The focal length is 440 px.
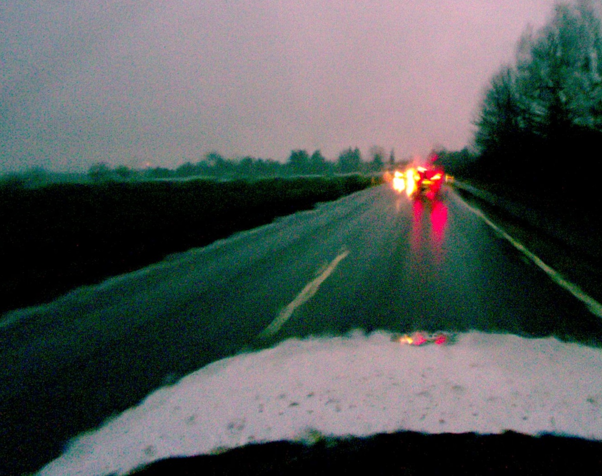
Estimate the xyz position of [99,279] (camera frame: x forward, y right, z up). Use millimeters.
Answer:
(8561, -3157, -587)

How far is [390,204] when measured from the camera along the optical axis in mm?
18867

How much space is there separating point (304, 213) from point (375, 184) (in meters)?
32.9

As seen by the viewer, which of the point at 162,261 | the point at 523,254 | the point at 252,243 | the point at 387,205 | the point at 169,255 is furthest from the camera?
the point at 387,205

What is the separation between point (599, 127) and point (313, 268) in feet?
65.3

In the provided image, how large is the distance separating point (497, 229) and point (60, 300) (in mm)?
8569

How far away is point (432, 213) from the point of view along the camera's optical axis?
22.7 metres

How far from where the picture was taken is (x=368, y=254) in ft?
26.3

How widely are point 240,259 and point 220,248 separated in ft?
6.80

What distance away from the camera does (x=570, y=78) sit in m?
17.8

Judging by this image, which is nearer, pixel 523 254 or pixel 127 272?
pixel 523 254

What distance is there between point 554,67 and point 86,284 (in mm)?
20622

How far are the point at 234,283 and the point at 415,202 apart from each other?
17478mm

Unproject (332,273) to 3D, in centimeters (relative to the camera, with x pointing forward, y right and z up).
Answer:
(700, 52, -54)

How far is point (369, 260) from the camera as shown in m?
7.19

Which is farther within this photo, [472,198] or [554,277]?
[472,198]

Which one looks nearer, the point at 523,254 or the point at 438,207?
the point at 523,254

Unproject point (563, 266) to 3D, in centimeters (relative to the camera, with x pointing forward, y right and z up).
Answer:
(651, 426, -54)

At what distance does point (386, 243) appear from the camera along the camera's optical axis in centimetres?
893

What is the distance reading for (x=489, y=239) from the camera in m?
8.64

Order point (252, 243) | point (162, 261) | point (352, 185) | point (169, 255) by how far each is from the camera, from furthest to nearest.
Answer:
1. point (352, 185)
2. point (252, 243)
3. point (169, 255)
4. point (162, 261)

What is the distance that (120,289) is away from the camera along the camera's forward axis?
7.33 meters

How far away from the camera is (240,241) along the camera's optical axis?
11.3 m
